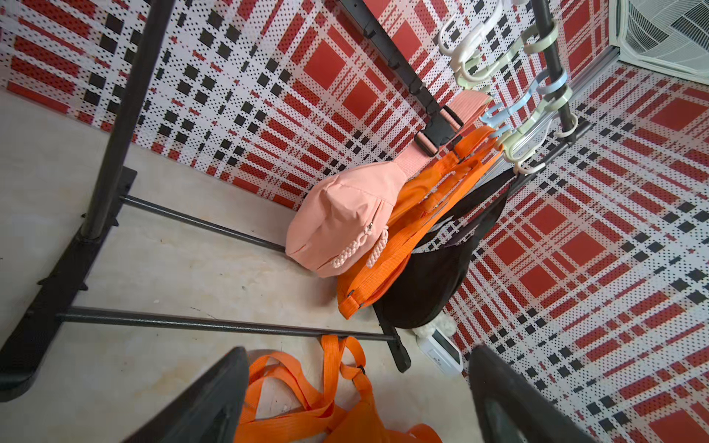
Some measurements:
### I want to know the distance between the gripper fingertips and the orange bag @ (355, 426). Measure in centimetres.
35.9 centimetres

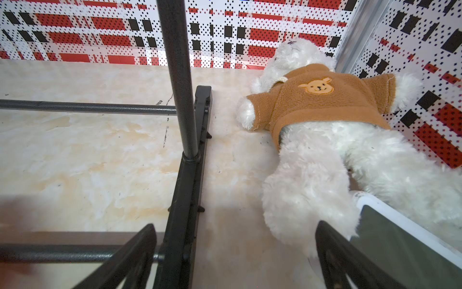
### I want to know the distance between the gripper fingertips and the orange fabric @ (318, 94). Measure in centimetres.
17.2 centimetres

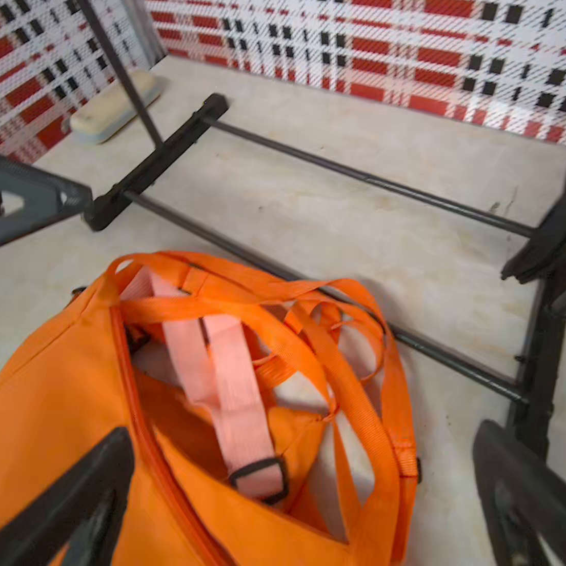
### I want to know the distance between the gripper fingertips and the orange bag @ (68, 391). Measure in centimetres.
26.3 centimetres

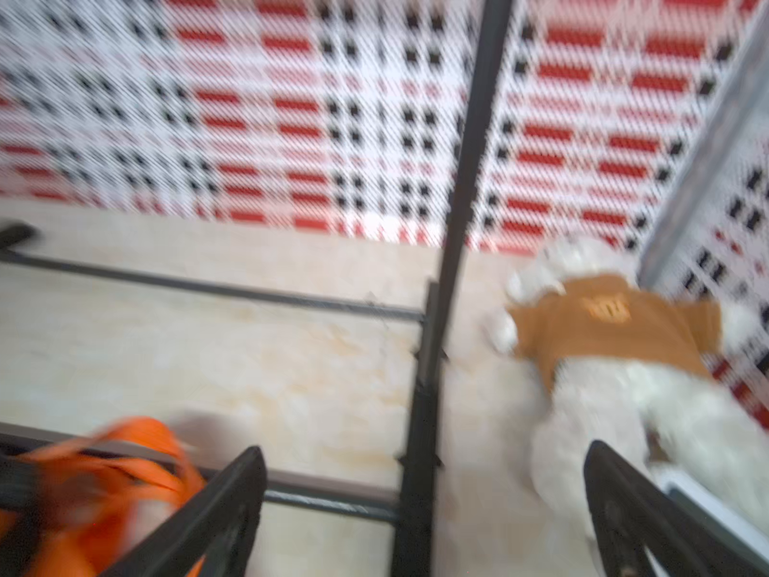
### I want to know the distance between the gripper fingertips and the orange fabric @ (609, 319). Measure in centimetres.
24.5 centimetres

